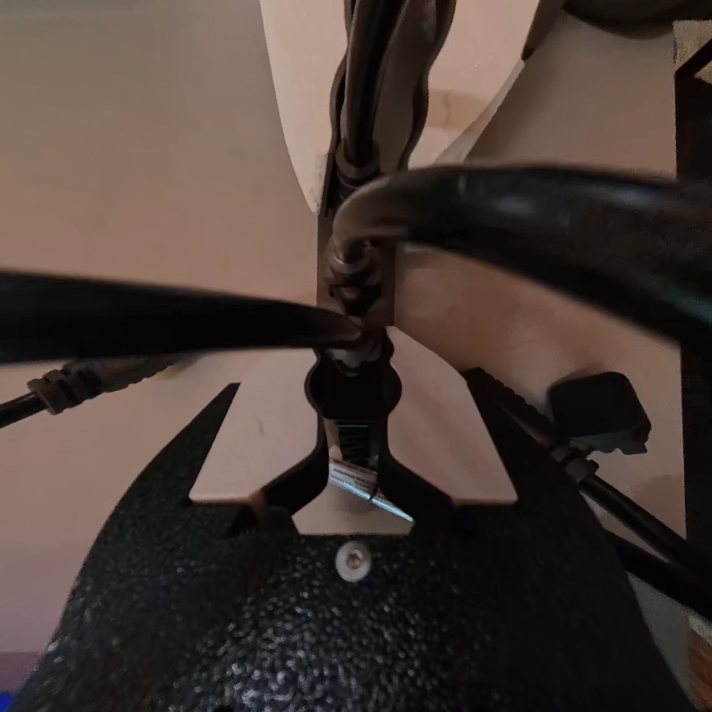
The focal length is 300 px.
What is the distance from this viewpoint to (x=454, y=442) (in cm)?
7.5

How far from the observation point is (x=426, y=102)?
0.287 feet

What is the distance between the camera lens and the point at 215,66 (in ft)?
0.557

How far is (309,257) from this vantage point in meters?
0.171

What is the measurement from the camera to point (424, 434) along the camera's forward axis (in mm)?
76

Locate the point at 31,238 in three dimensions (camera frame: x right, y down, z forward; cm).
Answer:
(-19.1, -6.9, 17.6)

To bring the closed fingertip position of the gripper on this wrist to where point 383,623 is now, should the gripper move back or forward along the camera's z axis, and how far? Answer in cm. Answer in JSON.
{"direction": "back", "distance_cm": 10.1}

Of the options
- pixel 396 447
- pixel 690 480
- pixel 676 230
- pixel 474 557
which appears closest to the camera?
pixel 676 230

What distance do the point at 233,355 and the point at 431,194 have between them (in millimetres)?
161

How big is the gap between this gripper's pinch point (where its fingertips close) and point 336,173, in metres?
0.067

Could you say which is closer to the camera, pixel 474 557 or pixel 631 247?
pixel 631 247

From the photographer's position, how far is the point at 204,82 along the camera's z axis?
0.170 metres

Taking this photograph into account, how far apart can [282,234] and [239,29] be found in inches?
4.60

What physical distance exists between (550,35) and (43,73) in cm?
28.7

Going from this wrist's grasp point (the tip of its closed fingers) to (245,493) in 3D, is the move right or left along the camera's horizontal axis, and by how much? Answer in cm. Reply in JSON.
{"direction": "left", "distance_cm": 2.3}

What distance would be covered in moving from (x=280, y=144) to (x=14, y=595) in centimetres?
31.2

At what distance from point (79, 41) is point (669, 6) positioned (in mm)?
313

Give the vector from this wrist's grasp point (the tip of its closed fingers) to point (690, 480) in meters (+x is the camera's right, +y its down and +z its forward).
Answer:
(0.194, 0.083, 0.030)

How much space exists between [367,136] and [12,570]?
301 mm

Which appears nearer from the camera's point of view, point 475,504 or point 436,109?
point 475,504

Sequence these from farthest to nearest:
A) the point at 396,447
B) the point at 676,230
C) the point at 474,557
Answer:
the point at 396,447
the point at 474,557
the point at 676,230

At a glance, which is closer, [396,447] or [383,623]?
[383,623]

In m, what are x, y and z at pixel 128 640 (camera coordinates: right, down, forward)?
(-0.031, 0.039, 0.041)

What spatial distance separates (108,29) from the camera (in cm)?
17.1

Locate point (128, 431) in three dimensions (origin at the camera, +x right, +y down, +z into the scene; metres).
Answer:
(-0.135, 0.045, 0.177)

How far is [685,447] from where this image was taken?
7.01 inches

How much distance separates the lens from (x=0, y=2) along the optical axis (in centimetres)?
17.2
